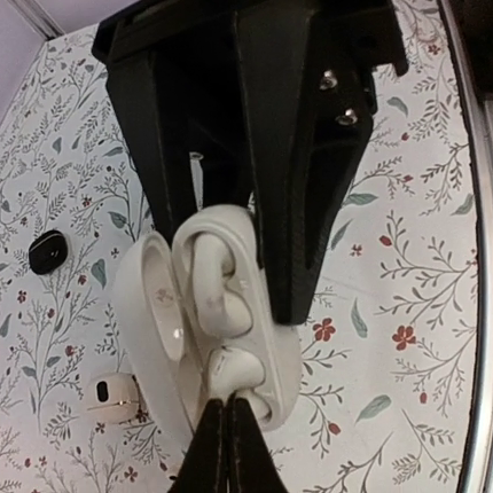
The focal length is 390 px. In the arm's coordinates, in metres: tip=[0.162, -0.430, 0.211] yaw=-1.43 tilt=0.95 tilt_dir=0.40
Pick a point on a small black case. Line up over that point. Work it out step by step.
Small black case: at (48, 251)
Going straight down, the gripper lands at: (320, 397)
Gap right in the picture ~ -0.281 m
Gap up in the picture ~ 0.147 m
Picture right, in the arm's axes = (cos(yaw), sin(yaw)) = (cos(-1.43), sin(-1.43)) = (0.140, -0.990)
Picture up, in the arm's axes = (-sin(yaw), cos(yaw)) = (0.990, 0.140)
Move = gap right * picture right + gap up * picture up = -0.281 * (0.140, -0.990) + 0.147 * (0.990, 0.140) = (0.106, 0.299) m
Target = tip + move = (0.162, -0.430) + (0.106, 0.299) = (0.268, -0.131) m
Distance to move = sqrt(0.106**2 + 0.299**2) = 0.317 m
Lined up to begin with (within 0.02 m)? 0.317 >= 0.02, so no
